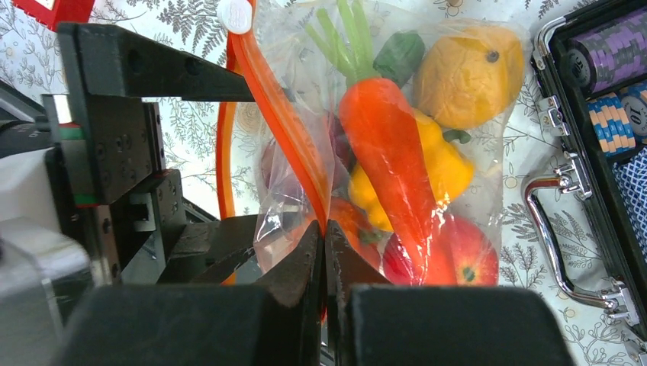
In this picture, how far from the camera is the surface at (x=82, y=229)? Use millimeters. Around 124 millimeters.
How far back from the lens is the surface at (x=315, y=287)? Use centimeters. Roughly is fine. Looks like 8 centimeters.
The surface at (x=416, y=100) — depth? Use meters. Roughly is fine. Close to 0.21 meters.
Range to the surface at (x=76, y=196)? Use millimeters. The depth is 117 millimeters.
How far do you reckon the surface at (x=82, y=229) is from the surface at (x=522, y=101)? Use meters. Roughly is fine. About 0.29 meters, straight-line.
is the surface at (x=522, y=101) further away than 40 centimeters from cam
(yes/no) No.
